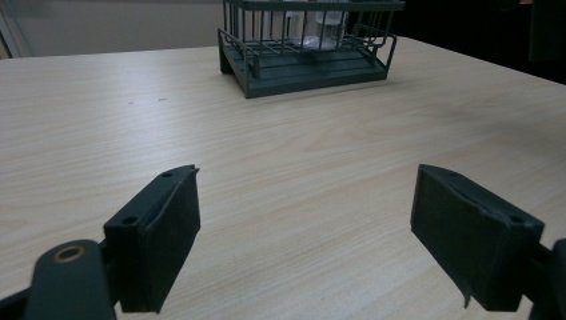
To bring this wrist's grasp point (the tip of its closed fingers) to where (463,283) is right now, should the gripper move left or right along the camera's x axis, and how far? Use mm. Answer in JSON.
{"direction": "right", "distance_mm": 39}

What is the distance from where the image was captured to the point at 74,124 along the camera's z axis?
269mm

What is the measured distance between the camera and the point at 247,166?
23.8cm

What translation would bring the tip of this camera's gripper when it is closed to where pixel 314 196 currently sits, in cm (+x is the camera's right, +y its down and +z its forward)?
(1.3, 1.9, 10.1)

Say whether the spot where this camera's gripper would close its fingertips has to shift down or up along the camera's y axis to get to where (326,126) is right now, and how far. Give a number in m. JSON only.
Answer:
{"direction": "up", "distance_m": 0.043}

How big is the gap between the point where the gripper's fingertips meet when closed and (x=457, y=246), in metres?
0.054

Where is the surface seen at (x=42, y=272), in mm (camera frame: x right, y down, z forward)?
(-47, 22, 56)

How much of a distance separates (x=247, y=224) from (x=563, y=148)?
348mm

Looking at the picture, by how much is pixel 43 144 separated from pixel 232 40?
22.9cm

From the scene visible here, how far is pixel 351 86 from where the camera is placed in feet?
1.338

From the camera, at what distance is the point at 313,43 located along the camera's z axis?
424mm

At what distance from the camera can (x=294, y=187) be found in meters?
0.221

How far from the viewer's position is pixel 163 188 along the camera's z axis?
0.082 m

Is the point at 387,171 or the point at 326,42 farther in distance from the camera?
the point at 326,42

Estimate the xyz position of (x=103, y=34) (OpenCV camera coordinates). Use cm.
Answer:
(-89.1, -62.7, 142.4)

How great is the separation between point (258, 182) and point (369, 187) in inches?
3.42

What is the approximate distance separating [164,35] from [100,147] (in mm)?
1576

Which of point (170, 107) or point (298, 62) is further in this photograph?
point (298, 62)

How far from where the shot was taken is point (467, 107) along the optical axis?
1.245 ft

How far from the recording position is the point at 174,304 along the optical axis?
141mm

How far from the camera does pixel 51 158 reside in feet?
0.742

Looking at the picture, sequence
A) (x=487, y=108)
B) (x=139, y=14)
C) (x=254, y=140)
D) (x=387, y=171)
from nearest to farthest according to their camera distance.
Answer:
(x=387, y=171) → (x=254, y=140) → (x=487, y=108) → (x=139, y=14)

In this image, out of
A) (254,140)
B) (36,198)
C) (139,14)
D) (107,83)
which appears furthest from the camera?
(139,14)

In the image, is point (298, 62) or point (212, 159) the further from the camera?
point (298, 62)

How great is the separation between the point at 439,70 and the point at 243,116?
39.8cm

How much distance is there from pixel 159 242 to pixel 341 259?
0.124 meters

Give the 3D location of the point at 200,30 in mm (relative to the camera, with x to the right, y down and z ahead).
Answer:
(-476, -755, 1670)
